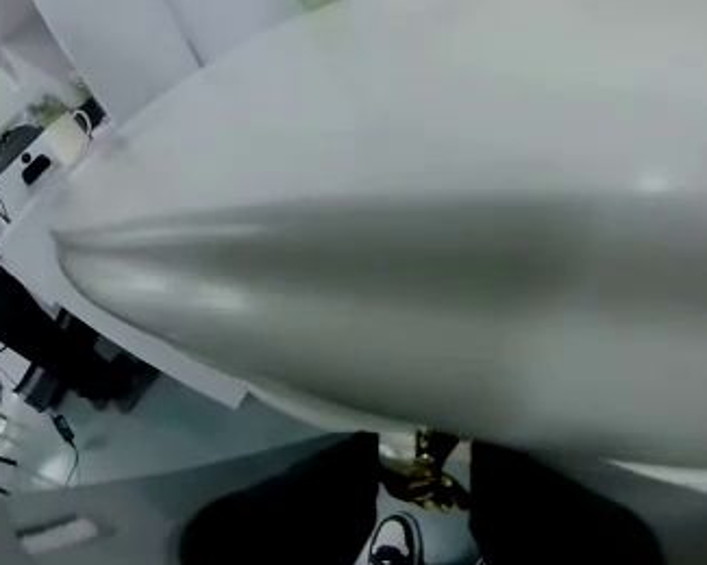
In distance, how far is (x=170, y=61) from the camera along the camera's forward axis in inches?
26.27

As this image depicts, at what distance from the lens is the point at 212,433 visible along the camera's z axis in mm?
1041

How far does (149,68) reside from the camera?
639mm

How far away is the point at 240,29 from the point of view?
584 mm

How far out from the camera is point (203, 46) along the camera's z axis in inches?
26.62

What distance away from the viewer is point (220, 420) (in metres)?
1.054

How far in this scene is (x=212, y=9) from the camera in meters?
0.570

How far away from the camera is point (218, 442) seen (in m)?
1.015
